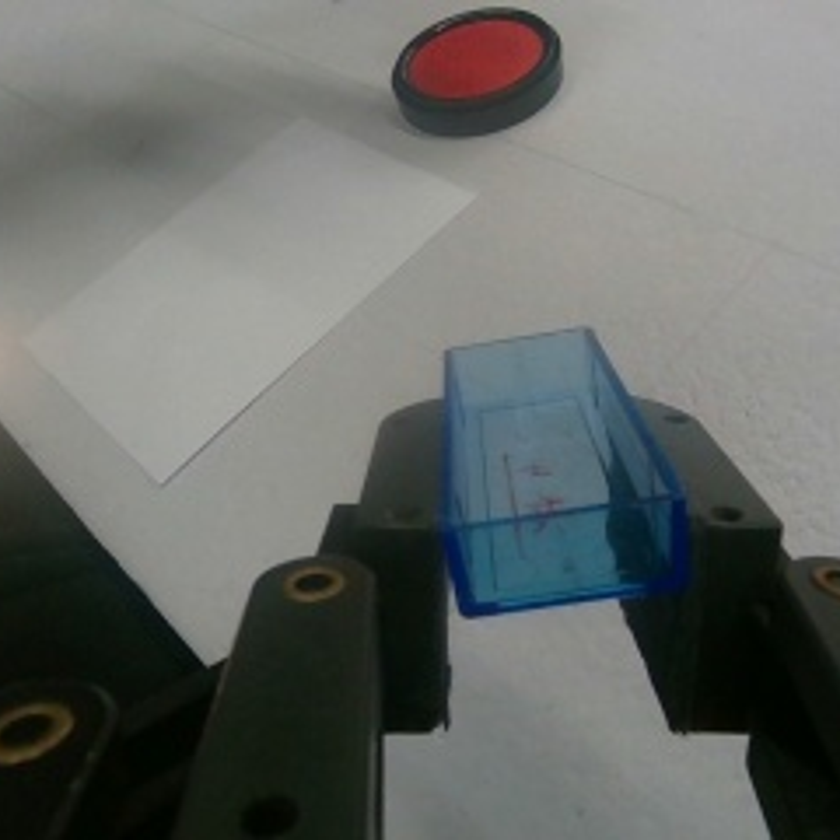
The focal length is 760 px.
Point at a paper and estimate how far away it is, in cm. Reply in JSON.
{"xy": [173, 341], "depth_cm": 26.6}
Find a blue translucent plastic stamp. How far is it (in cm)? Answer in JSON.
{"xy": [561, 498], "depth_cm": 8.0}
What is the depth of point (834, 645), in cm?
6.1
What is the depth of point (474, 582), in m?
0.08
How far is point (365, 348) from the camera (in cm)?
24.5
